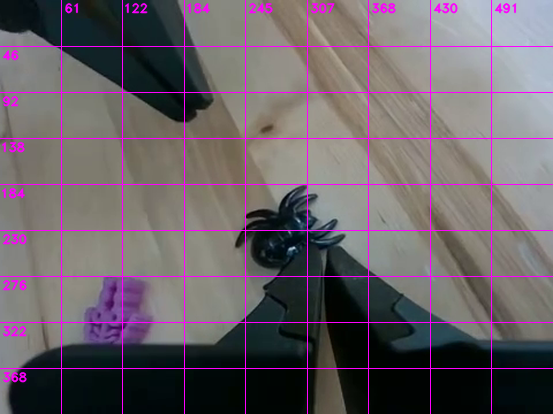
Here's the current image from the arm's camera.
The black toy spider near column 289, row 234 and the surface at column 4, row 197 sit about 0.121 meters from each other.
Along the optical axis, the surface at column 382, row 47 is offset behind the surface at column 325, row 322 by 0.027 meters.
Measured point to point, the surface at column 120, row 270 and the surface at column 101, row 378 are 0.104 meters apart.
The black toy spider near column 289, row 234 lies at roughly 0.115 meters from the camera.
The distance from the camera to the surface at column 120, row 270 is 0.131 meters.
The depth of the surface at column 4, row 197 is 0.155 meters.
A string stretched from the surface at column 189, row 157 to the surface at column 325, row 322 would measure 0.075 meters.
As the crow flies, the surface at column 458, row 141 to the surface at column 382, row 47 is 0.043 meters.
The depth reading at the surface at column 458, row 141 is 0.111 meters.
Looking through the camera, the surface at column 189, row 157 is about 0.136 meters away.
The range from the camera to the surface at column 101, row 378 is 0.035 meters.
